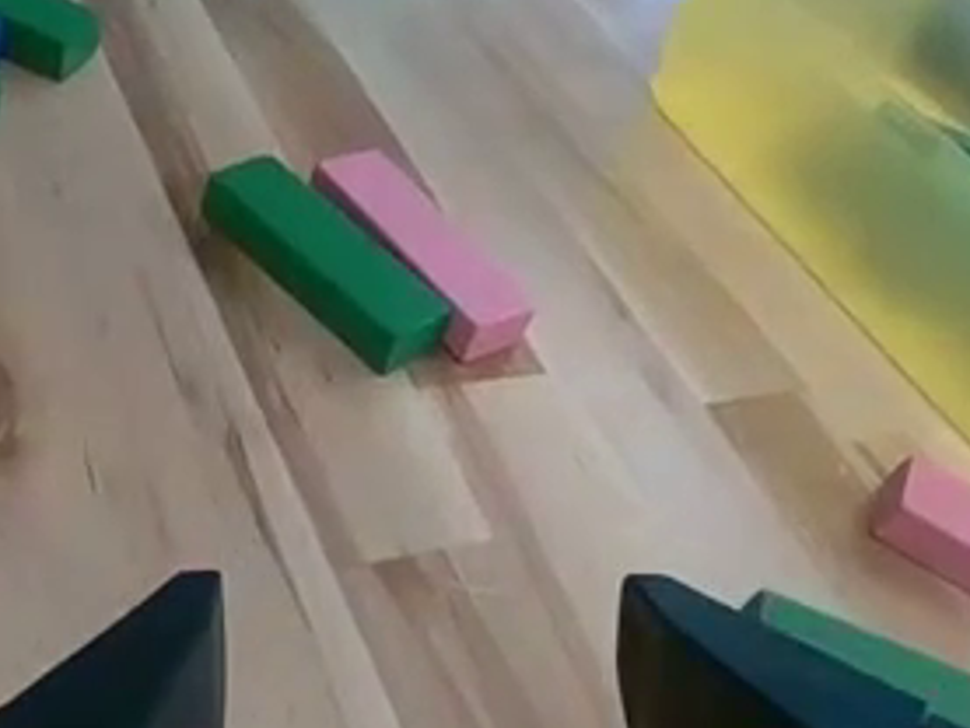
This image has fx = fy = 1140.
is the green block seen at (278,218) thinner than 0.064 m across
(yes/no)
Yes.
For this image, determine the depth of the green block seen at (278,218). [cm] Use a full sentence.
The green block seen at (278,218) has a depth from the camera of 31.3 cm.
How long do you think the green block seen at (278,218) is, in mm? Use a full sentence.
In real life, the green block seen at (278,218) is about 77 mm long.
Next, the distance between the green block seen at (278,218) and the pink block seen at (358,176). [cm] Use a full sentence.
The real-world distance between the green block seen at (278,218) and the pink block seen at (358,176) is approximately 3.6 cm.
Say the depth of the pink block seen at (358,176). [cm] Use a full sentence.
Measured from the camera, the pink block seen at (358,176) is 33.6 cm away.
